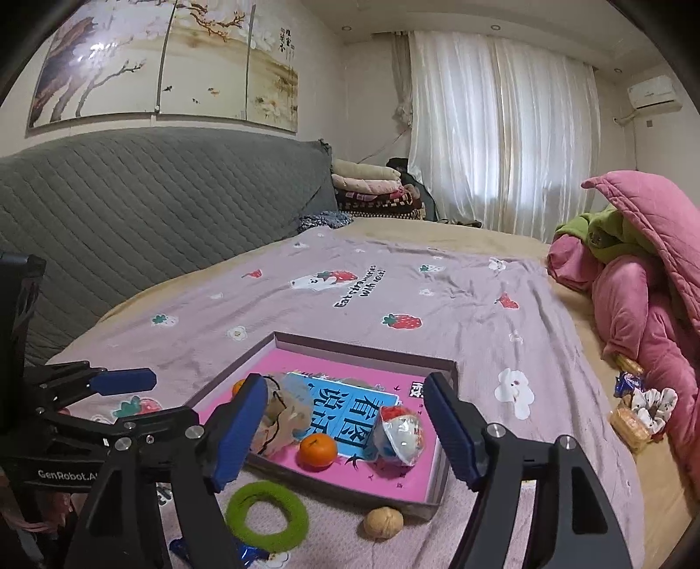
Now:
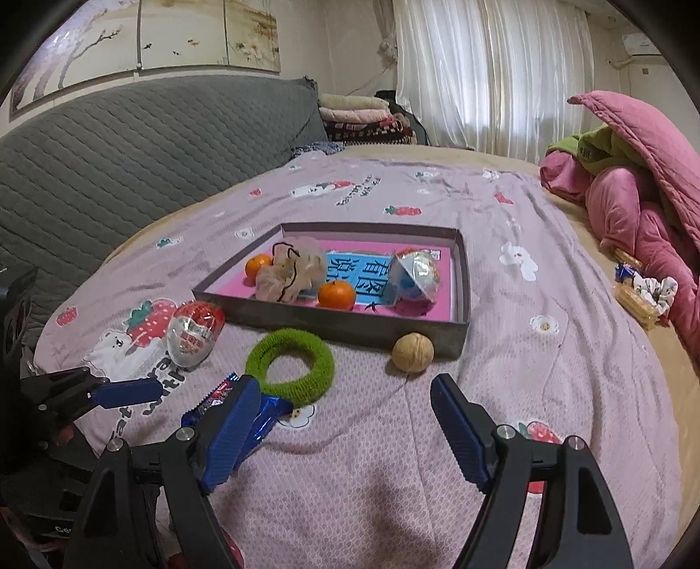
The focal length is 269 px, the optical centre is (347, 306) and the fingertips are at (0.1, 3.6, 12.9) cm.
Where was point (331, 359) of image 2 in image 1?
[307, 516]
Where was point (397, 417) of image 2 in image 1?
out of view
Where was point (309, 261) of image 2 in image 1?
[293, 412]
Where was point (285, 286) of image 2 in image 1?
[267, 439]
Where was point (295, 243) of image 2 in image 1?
[282, 382]
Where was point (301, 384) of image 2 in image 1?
[277, 539]
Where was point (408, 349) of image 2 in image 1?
[377, 526]
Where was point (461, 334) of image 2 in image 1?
[432, 510]
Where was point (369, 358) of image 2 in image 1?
[343, 517]
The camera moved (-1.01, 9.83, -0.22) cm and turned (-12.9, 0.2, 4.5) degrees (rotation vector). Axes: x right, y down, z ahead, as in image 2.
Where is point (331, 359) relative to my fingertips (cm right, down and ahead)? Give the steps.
Same point in image 1: (307, 516)
Lens distortion: too large to triangulate
Depth ≈ 21.3 cm
Right of the camera = (x − centre x) × depth ÷ focal length = (331 − 347) × 21.3 ÷ 269 = -1.3 cm
Down from the camera = (y − centre y) × depth ÷ focal length = (359 − 306) × 21.3 ÷ 269 = 4.2 cm
Offset = (right, down, depth) − fingertips = (-1.3, 4.2, 21.3) − (0.1, 3.6, 12.9) = (-1.4, 0.6, 8.4) cm
Would closing now pinch that exact spot? no
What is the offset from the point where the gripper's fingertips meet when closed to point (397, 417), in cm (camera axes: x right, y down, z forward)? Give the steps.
Same point in image 1: out of view, so can't triangulate
Depth ≈ 18.0 cm
Right of the camera ≈ 3.6 cm
Down from the camera ≈ 8.0 cm
Offset = (right, down, depth) − fingertips = (3.6, 8.0, 18.0) − (0.1, 3.6, 12.9) = (3.5, 4.4, 5.1) cm
Would closing now pinch that exact spot? no
